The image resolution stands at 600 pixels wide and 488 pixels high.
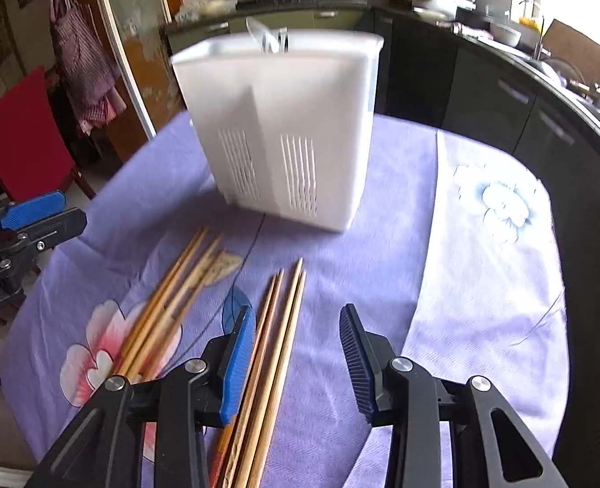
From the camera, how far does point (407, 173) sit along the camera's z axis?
279 millimetres

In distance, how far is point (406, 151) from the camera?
0.993 ft

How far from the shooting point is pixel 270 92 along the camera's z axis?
15.4 centimetres

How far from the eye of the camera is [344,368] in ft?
0.56

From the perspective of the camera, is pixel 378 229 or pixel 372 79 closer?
pixel 372 79

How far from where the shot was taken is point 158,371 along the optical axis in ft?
0.56

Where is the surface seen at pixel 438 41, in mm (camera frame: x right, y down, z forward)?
(561, -818, 770)

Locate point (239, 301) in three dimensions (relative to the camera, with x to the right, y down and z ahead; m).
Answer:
(-0.047, 0.044, 0.205)

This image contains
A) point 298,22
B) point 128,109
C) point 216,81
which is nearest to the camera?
point 216,81

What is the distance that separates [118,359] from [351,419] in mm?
189

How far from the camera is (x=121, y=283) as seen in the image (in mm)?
221

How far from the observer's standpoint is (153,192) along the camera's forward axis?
0.29 meters

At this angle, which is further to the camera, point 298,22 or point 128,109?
point 298,22

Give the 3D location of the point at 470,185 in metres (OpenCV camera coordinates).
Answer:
(0.197, -0.068, 0.265)

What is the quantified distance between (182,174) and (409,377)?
32.2 centimetres

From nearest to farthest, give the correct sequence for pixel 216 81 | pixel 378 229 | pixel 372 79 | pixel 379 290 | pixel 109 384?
pixel 109 384 → pixel 372 79 → pixel 216 81 → pixel 379 290 → pixel 378 229

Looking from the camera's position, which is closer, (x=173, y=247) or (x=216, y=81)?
(x=216, y=81)

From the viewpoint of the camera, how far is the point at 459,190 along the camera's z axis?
0.852ft

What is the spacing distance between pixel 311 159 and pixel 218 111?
0.08 metres

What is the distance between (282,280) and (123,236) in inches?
7.42

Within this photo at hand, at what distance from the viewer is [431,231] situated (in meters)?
0.23

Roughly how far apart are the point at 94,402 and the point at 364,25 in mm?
1906

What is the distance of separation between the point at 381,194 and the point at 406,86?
51.40 inches
